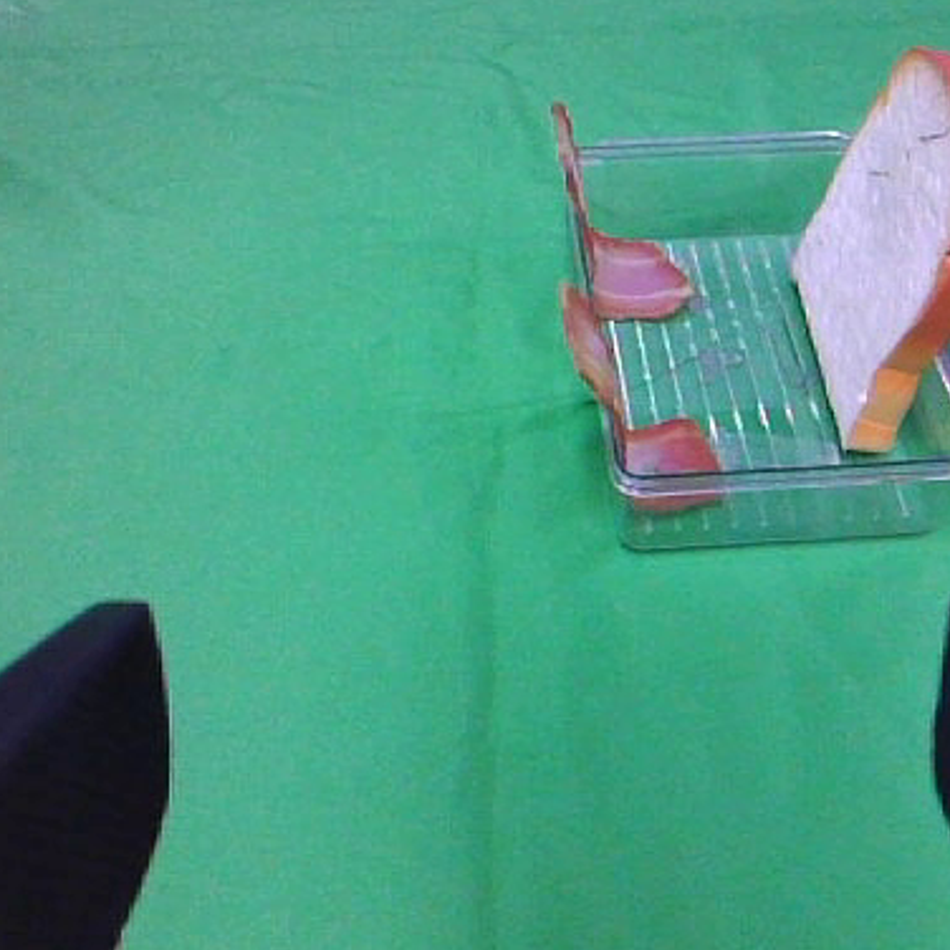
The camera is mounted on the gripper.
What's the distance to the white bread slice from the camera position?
45.9 centimeters.
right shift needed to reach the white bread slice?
Yes.
